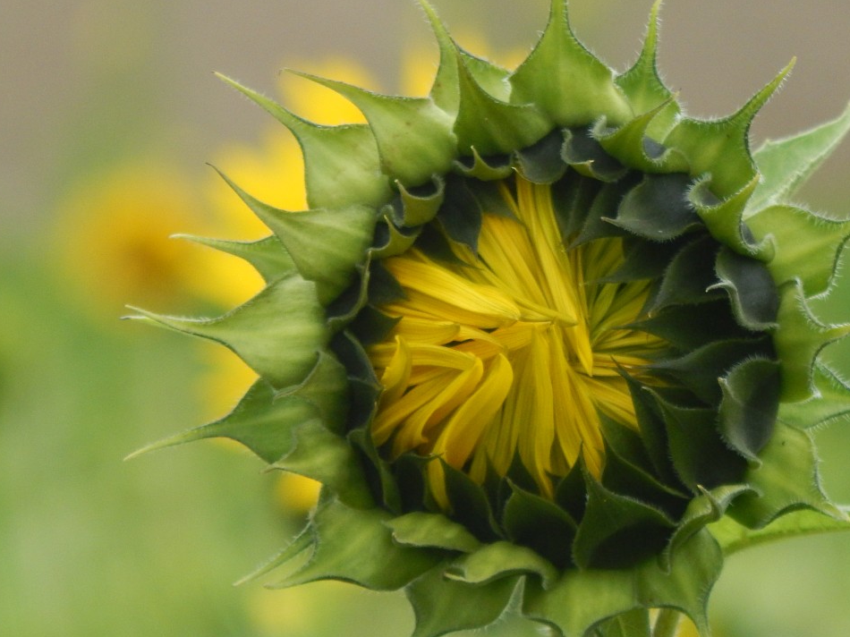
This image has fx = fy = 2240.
**Question:** Is the yellow disc of petals's width under 83 mm?
**Answer:** Yes.

**Question:** In the actual world, the green leaf near (814, 523) is how far from the yellow disc of petals near (508, 350)?
**Answer:** 53 mm.

**Question:** Depth of the yellow disc of petals from the viewer?
**Answer:** 317 mm.

